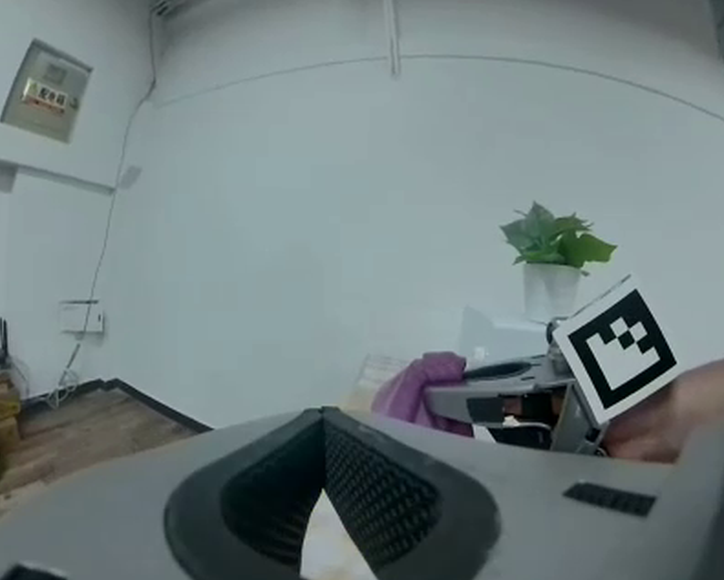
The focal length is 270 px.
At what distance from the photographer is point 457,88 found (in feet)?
3.54

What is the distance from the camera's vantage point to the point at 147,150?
4.564 ft

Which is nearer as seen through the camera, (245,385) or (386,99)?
(386,99)

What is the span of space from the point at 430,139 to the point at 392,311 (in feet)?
2.49

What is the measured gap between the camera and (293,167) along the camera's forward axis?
121.3 cm

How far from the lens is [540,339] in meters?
0.41

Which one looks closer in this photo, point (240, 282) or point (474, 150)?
point (474, 150)

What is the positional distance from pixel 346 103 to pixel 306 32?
1.987 feet

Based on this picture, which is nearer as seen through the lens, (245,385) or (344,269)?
(344,269)

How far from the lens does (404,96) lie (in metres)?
1.12

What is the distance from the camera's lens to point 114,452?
3.111ft

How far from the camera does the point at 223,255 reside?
1293mm

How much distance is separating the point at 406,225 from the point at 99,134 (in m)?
1.99

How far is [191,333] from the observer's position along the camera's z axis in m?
1.35

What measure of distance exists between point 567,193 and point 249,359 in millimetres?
1642

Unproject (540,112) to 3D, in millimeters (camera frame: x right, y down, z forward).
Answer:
(826, -771, 1025)

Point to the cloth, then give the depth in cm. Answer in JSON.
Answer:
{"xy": [421, 385], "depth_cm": 25.1}

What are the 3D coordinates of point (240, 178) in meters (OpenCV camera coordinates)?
(-0.614, -0.580, 1.264)
